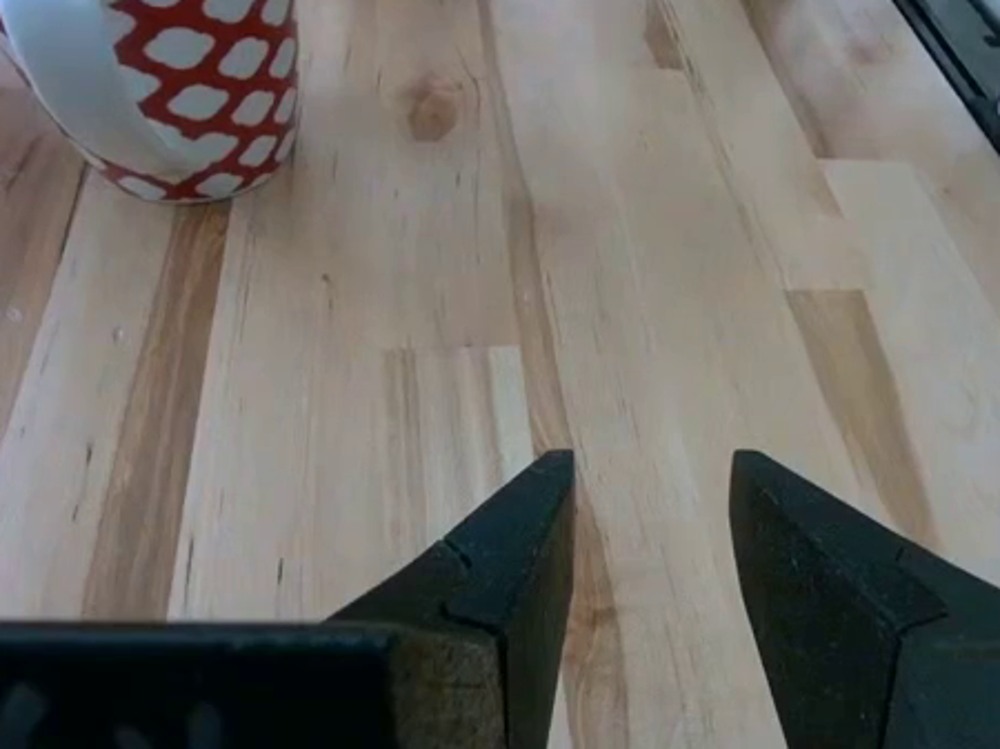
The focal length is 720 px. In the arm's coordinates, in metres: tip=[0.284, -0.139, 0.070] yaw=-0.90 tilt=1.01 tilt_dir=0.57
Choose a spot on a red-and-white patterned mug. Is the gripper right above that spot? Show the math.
Red-and-white patterned mug: pixel (145, 38)
Where the gripper would land: (586, 641)
Error right in the image ≈ -0.120 m
Error up in the image ≈ 0.113 m
Image right, in the arm's axes = (cos(yaw), sin(yaw)) = (cos(-0.90), sin(-0.90)) = (0.622, -0.783)
Image up, in the arm's axes = (-sin(yaw), cos(yaw)) = (0.783, 0.622)
Move = error right · image right + error up · image up = -0.120 · (0.622, -0.783) + 0.113 · (0.783, 0.622) = (0.014, 0.164) m
Goal = tip + move = (0.284, -0.139) + (0.014, 0.164) = (0.298, 0.025) m
Distance to move = √(0.014² + 0.164²) = 0.165 m
Lined up (within 0.02 m)? 0.165 ≥ 0.02, so no
